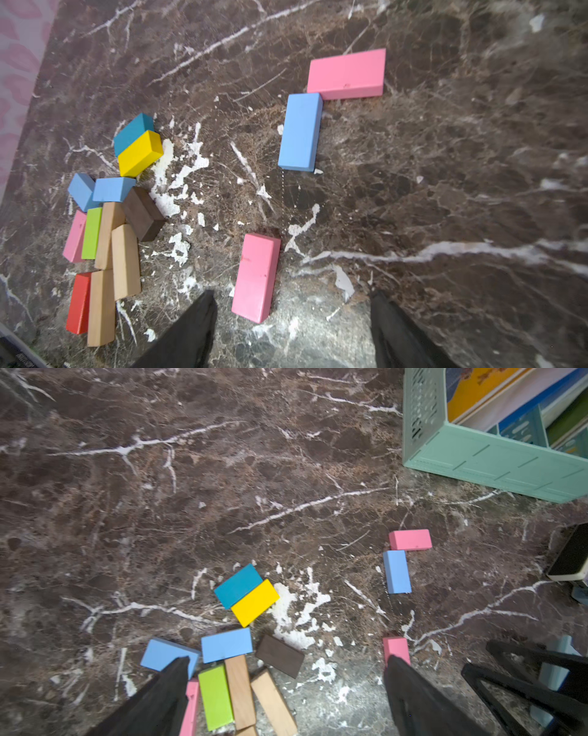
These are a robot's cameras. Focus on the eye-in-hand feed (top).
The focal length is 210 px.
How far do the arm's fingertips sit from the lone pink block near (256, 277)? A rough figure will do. 81 mm
